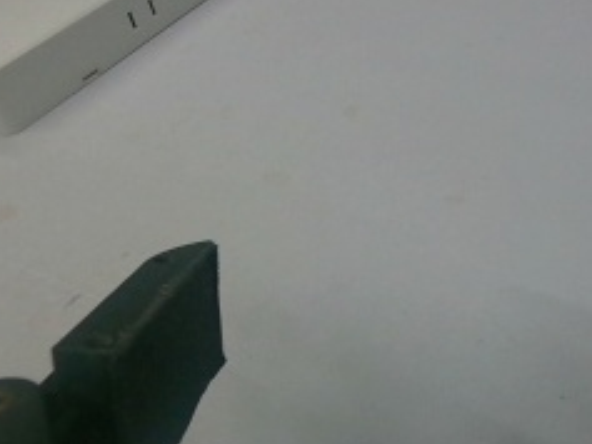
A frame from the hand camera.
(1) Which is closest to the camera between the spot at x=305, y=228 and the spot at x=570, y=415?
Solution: The spot at x=570, y=415.
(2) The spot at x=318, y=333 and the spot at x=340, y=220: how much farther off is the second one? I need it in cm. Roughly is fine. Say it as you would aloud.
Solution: Three centimetres.
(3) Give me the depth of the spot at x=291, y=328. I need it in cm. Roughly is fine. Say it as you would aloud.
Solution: Fourteen centimetres.
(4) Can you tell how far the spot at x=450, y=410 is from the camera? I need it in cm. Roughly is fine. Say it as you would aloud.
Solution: Twelve centimetres.
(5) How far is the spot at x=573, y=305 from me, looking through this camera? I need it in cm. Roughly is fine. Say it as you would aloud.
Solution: Thirteen centimetres.
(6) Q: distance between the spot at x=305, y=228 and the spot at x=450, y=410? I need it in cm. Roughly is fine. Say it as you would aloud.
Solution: Seven centimetres.
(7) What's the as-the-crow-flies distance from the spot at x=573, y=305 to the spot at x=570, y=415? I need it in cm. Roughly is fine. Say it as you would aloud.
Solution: Three centimetres.
